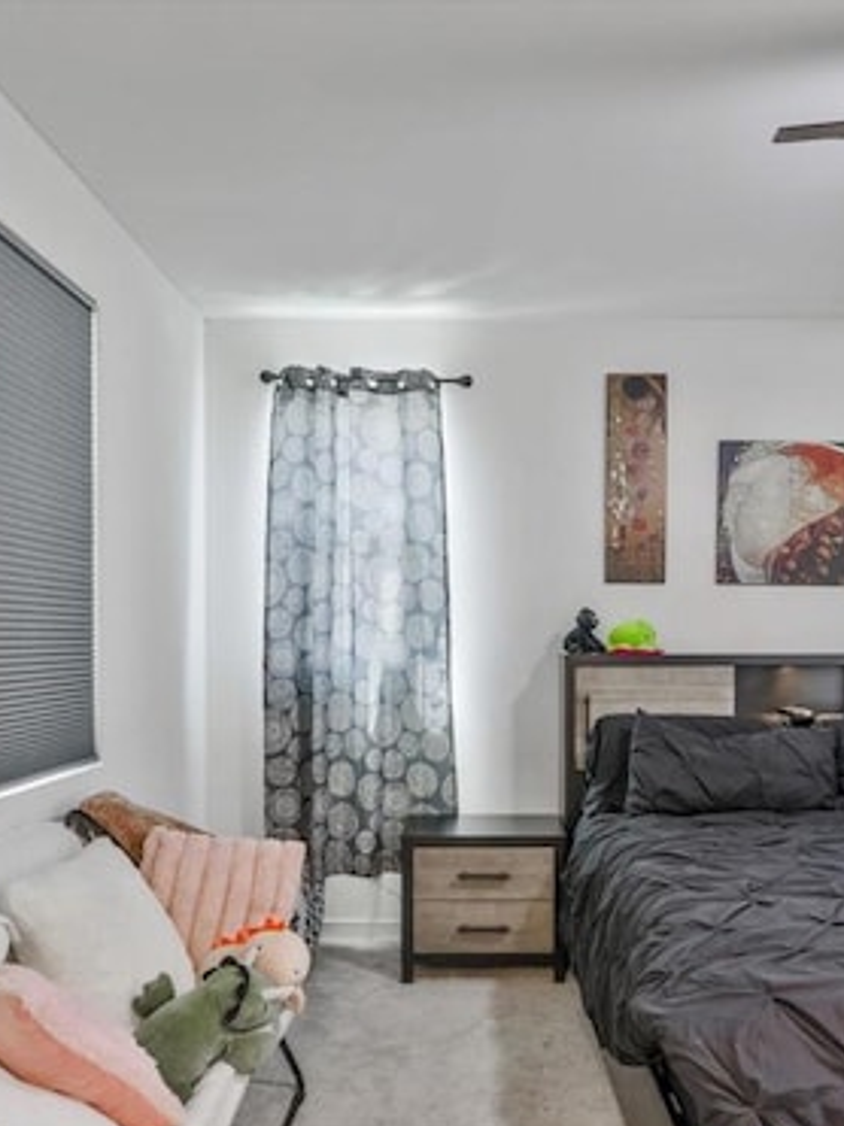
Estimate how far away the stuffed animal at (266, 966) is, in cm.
222.5
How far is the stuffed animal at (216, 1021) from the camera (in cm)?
191.1
